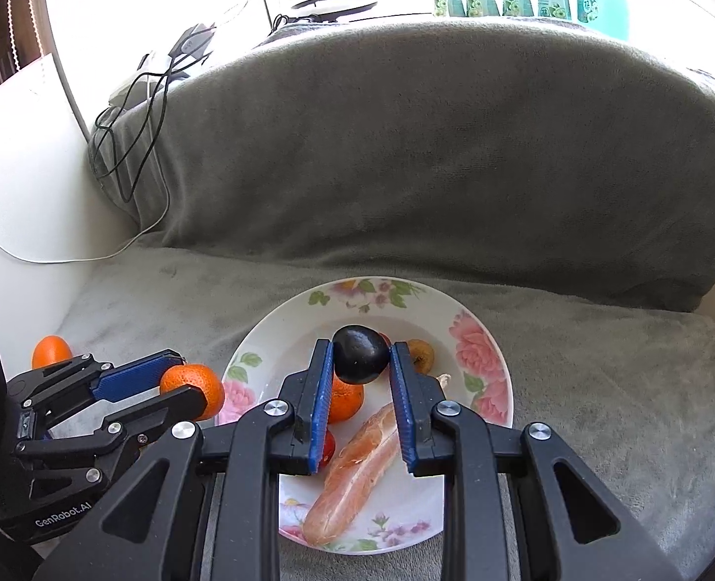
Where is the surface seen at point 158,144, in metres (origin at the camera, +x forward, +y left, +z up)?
(0.259, 0.225, 0.160)

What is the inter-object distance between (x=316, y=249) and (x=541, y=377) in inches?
9.13

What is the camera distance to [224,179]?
0.27 meters

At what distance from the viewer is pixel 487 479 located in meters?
0.05

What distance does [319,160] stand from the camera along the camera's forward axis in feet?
0.73

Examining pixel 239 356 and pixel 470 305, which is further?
pixel 470 305

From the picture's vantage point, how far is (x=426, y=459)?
6.6 centimetres

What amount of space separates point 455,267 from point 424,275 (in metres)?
0.03

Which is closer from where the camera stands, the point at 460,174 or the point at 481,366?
the point at 481,366

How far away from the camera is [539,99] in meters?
0.13

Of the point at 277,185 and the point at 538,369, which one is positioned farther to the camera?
the point at 277,185

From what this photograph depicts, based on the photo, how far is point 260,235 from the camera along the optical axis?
1.050 ft

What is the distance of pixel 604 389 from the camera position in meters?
0.15

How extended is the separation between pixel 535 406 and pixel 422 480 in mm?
86

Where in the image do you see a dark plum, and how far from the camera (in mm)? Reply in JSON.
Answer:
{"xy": [360, 360], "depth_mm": 114}

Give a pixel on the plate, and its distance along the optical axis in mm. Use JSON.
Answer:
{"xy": [484, 356], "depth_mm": 166}

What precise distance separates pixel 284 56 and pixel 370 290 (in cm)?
18.0

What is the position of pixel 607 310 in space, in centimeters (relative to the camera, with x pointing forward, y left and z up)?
(18.7, -20.4, -2.0)

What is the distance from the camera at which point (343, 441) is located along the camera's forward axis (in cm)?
17.0
